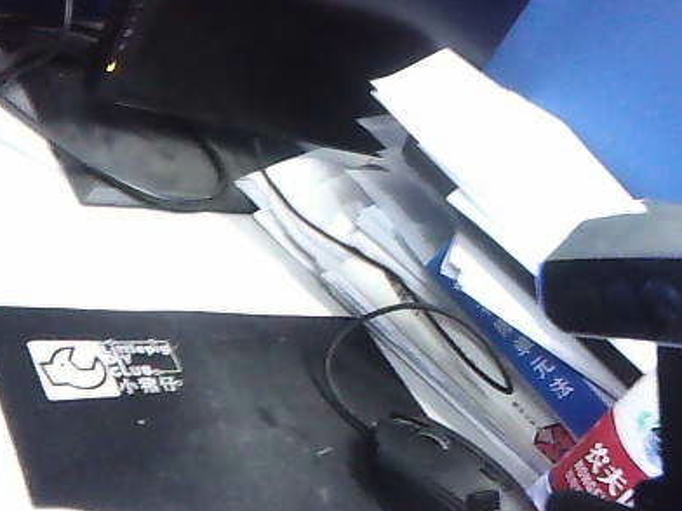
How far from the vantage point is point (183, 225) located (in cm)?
49.2

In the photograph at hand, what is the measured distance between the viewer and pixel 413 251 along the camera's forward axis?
0.517 m

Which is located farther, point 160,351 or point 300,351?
point 300,351

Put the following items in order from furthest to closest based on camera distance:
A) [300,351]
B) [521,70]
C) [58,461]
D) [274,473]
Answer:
[521,70]
[300,351]
[274,473]
[58,461]

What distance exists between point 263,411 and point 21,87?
26.9cm

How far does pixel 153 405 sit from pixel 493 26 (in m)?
0.422

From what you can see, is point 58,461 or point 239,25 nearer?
point 58,461

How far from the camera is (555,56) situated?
0.672 metres

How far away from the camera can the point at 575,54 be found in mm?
664

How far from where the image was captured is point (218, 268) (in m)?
0.473

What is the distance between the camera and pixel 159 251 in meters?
0.455

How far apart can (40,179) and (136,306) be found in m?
0.104

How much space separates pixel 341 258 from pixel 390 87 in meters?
0.113

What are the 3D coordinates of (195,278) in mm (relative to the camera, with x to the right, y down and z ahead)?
(-84, 14, 452)

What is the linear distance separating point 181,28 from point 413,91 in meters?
0.149

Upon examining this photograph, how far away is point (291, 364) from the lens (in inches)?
17.20

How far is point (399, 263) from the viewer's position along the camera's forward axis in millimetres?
512

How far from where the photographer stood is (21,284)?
1.221 feet

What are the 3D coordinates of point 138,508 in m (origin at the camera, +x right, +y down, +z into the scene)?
(-0.080, 0.100, 0.309)

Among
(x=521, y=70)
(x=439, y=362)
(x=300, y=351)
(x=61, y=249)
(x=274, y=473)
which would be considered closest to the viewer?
(x=274, y=473)

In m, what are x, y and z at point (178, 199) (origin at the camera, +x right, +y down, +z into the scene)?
(-0.102, -0.036, 0.494)

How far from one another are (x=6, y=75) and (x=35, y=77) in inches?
1.16

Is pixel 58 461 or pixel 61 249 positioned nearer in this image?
pixel 58 461
